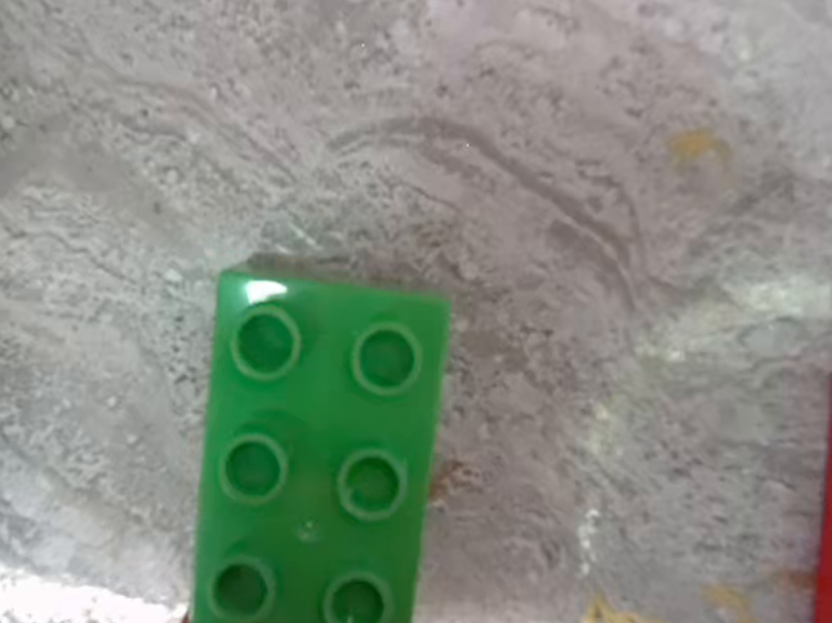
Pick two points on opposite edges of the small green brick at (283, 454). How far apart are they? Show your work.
Real span ≈ 3.1 cm
Opposite edges: (204, 446), (431, 470)
Apparent span = √((431 - 204)² + (470 - 446)²) = 228 px
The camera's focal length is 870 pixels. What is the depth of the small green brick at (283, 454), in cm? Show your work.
Distance from the camera = focal length · real span / apparent span = 870 · 3.1 / 228 = 11.8 cm
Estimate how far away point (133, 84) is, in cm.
13.3
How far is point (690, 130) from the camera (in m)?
0.132
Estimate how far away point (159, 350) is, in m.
0.138
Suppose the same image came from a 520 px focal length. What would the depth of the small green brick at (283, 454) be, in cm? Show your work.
Distance from the camera = focal length · real span / apparent span = 520 · 3.1 / 228 = 7.1 cm
